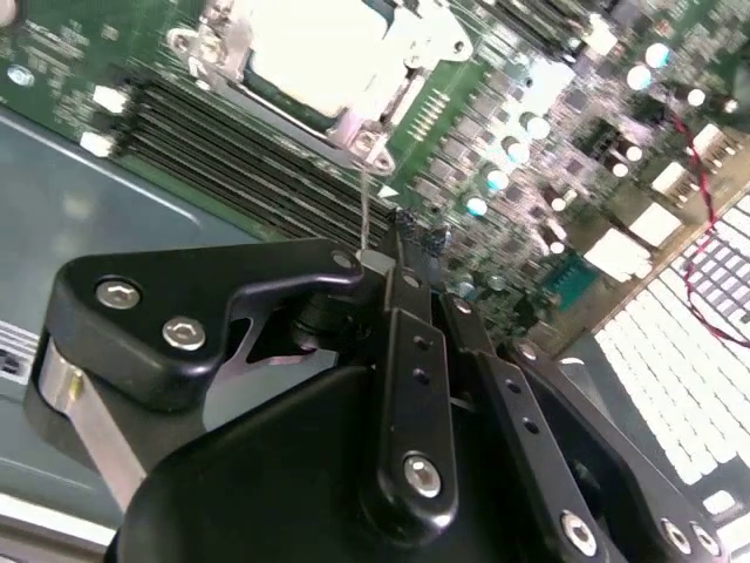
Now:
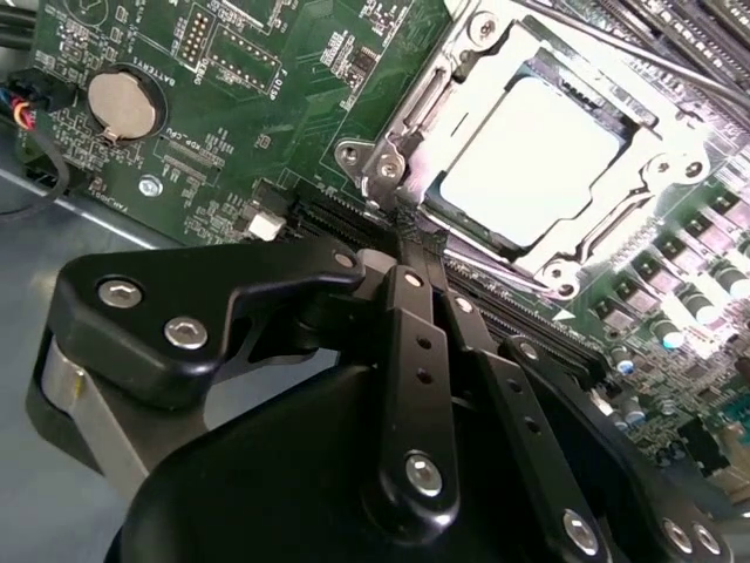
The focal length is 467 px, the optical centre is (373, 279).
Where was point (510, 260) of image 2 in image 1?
[325, 135]
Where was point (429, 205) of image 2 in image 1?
[248, 83]
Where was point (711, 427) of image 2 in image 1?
[541, 304]
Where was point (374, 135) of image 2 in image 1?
[195, 22]
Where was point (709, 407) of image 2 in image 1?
[533, 283]
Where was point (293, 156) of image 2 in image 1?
[136, 46]
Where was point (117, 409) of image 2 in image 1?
on the gripper
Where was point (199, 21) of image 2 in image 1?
out of view
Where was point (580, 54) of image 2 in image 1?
out of view
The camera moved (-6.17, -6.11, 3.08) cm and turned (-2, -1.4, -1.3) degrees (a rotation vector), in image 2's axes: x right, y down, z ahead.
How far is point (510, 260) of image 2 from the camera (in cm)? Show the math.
In image 1: (325, 135)
Lens distortion: small
Without the rotation = (325, 135) rotated by (2, 1.4, 1.3) degrees = (340, 116)
Disparity in x = 340 - 510 = -170 px
Pixels from centre = 340 - 373 = -33 px
Depth = (focal length × move right - pixels from centre × move ahead) / disparity = (467 × (-6.17) - (-33) × 3.08) / (-170) = (-2881.39 - (-101.64)) / (-170) = -2779.75 / (-170) = 16.4 cm
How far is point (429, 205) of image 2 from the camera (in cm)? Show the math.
In image 1: (248, 83)
Lens distortion: small
Without the rotation = (248, 83) rotated by (2, 1.4, 1.3) degrees = (263, 62)
Disparity in x = 263 - 429 = -166 px
Pixels from centre = 263 - 373 = -110 px
Depth = (focal length × move right - pixels from centre × move ahead) / disparity = (467 × (-6.17) - (-110) × 3.08) / (-166) = (-2881.39 - (-338.8)) / (-166) = -2542.59 / (-166) = 15.3 cm
